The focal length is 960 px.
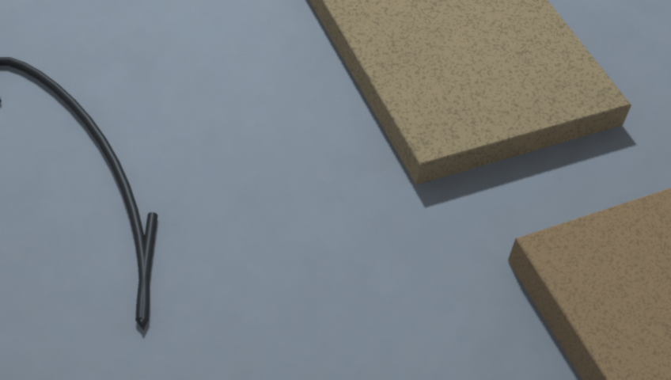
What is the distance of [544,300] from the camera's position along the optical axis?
56.0 centimetres

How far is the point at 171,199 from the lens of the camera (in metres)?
0.607

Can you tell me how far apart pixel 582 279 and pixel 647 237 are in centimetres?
5.5

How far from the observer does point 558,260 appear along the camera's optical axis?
0.564 meters

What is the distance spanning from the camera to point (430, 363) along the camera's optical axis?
545 millimetres

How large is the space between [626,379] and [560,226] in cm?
10.3

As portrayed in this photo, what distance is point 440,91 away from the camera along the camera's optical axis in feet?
2.132

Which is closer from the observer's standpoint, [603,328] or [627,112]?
[603,328]

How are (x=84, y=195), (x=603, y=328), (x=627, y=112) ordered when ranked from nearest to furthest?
(x=603, y=328)
(x=84, y=195)
(x=627, y=112)

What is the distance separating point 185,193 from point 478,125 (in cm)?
19.5

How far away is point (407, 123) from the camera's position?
2.067ft

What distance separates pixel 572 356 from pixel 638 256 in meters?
0.075

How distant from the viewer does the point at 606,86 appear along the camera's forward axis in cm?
66.2

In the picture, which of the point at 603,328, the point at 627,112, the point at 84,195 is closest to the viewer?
the point at 603,328

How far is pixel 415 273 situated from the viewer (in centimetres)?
58.2

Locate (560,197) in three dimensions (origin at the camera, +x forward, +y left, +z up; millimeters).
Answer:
(626, -146, -5)

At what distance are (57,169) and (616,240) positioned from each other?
0.351m

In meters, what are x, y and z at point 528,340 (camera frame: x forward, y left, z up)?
(0.558, -0.111, -0.087)

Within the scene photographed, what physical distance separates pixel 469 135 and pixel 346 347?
0.168 m

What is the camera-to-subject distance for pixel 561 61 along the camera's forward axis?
26.58 inches

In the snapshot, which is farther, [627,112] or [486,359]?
[627,112]

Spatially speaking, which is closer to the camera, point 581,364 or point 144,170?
point 581,364

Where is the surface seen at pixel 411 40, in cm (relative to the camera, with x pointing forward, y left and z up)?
(68.0, -5.4, 10.5)
